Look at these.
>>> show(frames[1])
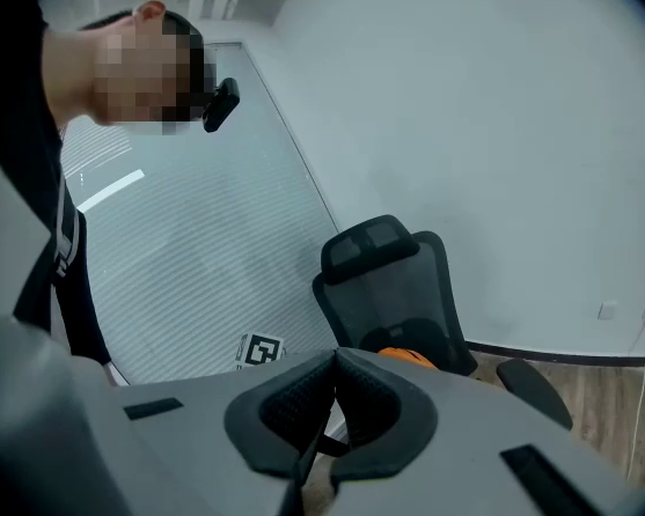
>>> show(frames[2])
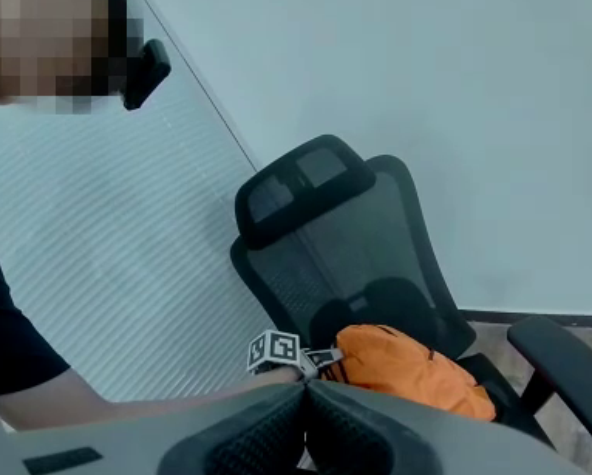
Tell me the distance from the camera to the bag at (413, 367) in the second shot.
37.3 centimetres.
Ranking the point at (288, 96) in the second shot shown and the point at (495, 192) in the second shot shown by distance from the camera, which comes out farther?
The point at (288, 96) in the second shot shown.
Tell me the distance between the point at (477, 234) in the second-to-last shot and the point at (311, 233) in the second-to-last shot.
67.6 centimetres.
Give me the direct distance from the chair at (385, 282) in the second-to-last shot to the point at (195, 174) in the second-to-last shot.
80.3 centimetres.
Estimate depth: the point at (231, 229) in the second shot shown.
69.1 centimetres.
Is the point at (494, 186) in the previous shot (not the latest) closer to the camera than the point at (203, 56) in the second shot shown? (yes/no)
Yes.
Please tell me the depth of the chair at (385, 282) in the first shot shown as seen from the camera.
59.3 centimetres.
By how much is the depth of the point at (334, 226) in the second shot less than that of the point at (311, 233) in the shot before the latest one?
19.0 centimetres.
